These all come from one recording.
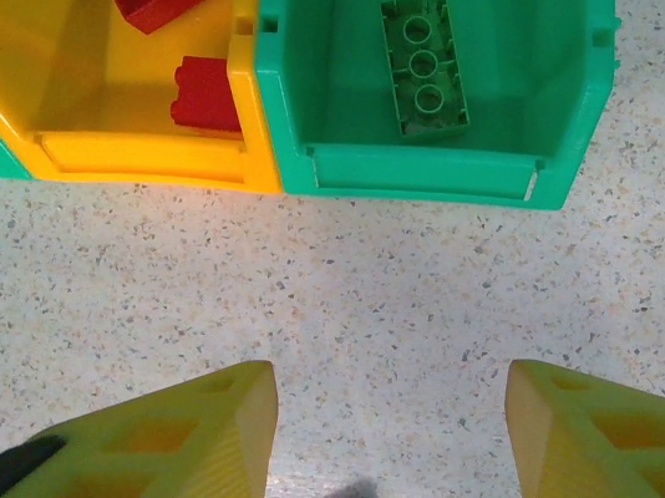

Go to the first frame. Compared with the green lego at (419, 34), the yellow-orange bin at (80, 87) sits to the left in the photo.
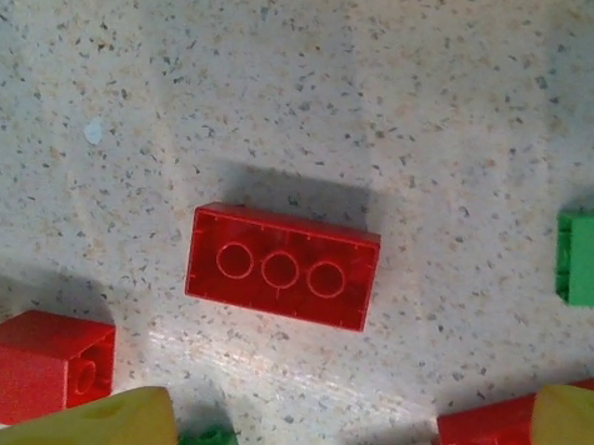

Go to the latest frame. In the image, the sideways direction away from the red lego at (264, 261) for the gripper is right.
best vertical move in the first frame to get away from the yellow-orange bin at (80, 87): down
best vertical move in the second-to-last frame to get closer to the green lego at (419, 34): up
